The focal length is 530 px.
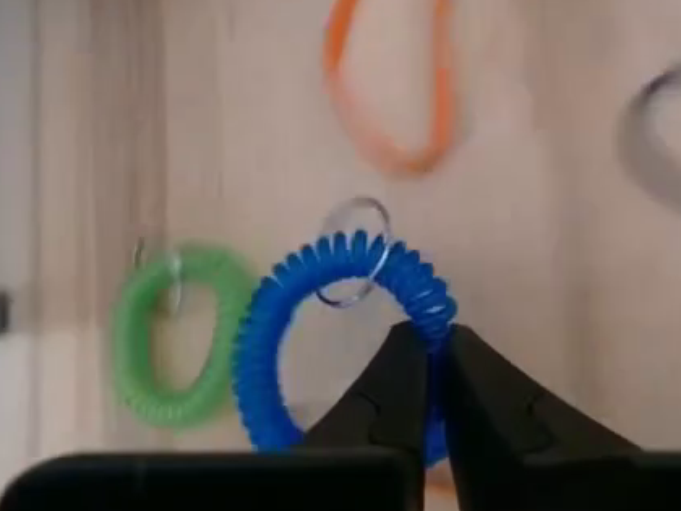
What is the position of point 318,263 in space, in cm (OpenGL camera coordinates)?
(-0.4, -0.2, -11.4)

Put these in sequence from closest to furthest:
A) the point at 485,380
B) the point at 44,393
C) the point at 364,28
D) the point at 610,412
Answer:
the point at 485,380
the point at 610,412
the point at 364,28
the point at 44,393

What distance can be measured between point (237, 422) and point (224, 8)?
124mm

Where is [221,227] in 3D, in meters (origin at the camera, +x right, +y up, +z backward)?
(-0.035, 0.008, -0.159)

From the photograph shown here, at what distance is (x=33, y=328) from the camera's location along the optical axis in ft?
0.584

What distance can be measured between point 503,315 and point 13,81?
181 millimetres

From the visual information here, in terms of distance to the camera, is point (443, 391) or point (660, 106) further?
point (660, 106)

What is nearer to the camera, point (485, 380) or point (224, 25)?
point (485, 380)

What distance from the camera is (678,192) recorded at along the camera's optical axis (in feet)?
0.391

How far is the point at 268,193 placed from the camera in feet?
0.507

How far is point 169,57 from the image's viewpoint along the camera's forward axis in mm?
170

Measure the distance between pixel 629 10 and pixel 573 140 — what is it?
0.036 m

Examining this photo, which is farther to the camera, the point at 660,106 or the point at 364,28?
the point at 364,28

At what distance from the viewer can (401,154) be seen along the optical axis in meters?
0.142

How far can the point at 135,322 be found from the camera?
0.539 ft

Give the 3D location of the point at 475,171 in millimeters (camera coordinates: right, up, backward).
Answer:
(36, 22, -135)

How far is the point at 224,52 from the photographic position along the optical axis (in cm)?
16.3

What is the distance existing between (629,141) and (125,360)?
0.505 ft

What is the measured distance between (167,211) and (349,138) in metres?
0.061

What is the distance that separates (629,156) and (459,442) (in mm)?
86

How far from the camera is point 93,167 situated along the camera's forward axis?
17.6 cm

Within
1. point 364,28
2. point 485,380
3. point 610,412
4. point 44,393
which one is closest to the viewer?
point 485,380

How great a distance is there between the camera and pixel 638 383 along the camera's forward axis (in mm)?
119
